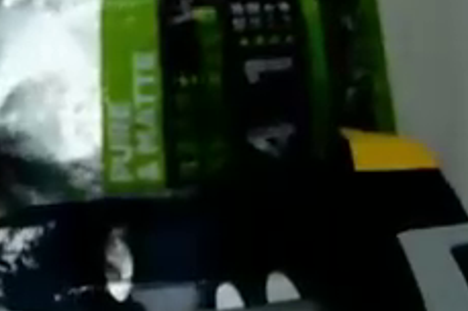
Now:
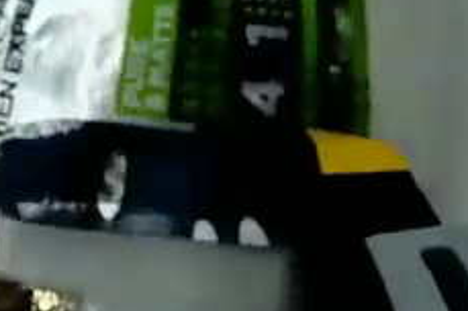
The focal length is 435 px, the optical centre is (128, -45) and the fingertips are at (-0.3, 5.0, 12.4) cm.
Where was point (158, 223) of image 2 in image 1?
[178, 297]
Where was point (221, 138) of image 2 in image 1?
[227, 190]
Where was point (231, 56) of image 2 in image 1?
[229, 101]
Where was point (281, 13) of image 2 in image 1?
[281, 38]
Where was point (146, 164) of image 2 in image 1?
[147, 235]
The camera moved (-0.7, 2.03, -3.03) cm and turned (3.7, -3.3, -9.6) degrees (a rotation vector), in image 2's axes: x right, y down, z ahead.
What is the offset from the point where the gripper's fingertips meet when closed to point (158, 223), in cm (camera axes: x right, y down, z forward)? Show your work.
Same point in image 1: (178, 297)
Lens distortion: too large to triangulate
Estimated depth ≈ 12.3 cm
Right of the camera ≈ 1.0 cm
Down from the camera ≈ 8.8 cm
From the fingertips = (right, down, depth) - fingertips = (1.0, 8.8, 12.3) - (-0.3, 5.0, 12.4) = (1.3, 3.8, -0.1) cm
Between the fingers? no
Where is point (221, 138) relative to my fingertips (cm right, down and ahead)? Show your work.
Same point in image 1: (227, 190)
Lens distortion: too large to triangulate
Estimated depth ≈ 13.6 cm
Right of the camera ≈ 3.2 cm
Down from the camera ≈ 6.2 cm
From the fingertips = (right, down, depth) - fingertips = (3.2, 6.2, 13.6) - (-0.3, 5.0, 12.4) = (3.5, 1.2, 1.2) cm
Between the fingers? maybe
